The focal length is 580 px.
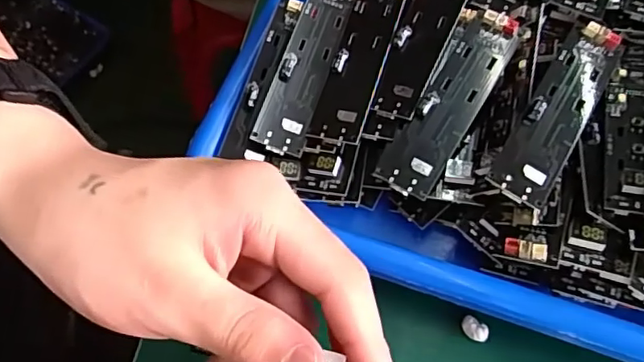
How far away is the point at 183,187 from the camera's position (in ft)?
0.594

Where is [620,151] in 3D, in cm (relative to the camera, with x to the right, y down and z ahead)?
(12.0, -1.2, 23.1)

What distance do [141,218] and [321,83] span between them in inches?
4.53

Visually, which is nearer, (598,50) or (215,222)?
(215,222)

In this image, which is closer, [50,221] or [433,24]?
[50,221]

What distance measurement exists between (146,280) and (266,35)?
14.1 cm

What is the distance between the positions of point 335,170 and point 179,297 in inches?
3.84

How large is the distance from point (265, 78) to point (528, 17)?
0.124m

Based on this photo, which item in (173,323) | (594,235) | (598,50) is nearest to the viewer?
(173,323)

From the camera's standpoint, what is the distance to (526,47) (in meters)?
0.250

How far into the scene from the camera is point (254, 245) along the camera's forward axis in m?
0.182

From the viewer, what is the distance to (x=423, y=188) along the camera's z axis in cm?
23.7

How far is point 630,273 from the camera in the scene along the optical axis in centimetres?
21.0

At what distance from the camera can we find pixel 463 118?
24.3cm

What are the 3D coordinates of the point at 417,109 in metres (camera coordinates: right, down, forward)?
(0.041, -0.030, 0.245)

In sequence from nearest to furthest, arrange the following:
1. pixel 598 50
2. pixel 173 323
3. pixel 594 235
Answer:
pixel 173 323
pixel 594 235
pixel 598 50

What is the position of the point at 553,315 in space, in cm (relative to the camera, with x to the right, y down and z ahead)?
(8.5, 5.0, 21.2)

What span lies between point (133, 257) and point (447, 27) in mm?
170

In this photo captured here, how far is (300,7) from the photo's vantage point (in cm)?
27.1

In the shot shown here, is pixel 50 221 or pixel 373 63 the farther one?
pixel 373 63

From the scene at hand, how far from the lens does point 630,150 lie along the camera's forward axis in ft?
0.753

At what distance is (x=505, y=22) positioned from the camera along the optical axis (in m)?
0.253

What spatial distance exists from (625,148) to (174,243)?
0.179 meters
